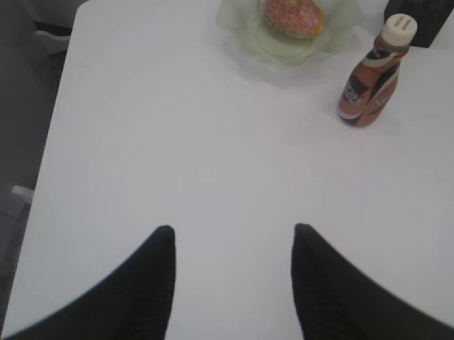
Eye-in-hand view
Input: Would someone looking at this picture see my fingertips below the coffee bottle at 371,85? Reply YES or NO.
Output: YES.
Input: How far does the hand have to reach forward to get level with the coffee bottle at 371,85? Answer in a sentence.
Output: For the fingertips to be even with the coffee bottle at 371,85, the arm must advance 32.3 centimetres.
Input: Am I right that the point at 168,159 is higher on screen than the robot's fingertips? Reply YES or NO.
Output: YES.
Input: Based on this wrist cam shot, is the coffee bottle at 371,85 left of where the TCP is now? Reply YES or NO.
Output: NO.
